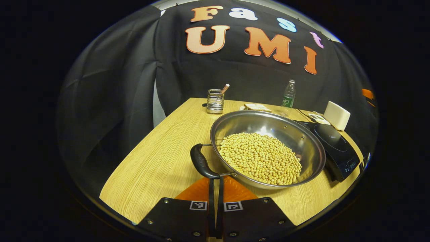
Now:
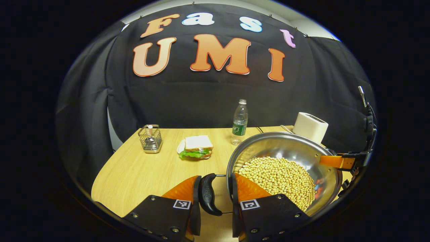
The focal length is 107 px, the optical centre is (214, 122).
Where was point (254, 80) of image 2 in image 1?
[293, 70]
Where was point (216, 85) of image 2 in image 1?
[265, 68]
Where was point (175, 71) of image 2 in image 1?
[230, 52]
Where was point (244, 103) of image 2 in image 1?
[293, 82]
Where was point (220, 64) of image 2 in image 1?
[268, 53]
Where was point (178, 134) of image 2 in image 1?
[232, 103]
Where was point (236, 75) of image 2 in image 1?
[281, 63]
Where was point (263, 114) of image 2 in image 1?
[299, 99]
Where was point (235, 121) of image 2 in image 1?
[285, 95]
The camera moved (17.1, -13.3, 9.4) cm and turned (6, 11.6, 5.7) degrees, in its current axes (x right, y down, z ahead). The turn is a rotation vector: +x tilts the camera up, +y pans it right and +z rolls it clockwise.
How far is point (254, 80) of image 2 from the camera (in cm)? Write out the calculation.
In image 1: (293, 70)
Lens distortion: too large to triangulate
Depth by eye: about 58.7 cm
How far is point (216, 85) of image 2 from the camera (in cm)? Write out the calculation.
In image 1: (265, 68)
Lens distortion: too large to triangulate
Depth by eye: about 59.9 cm
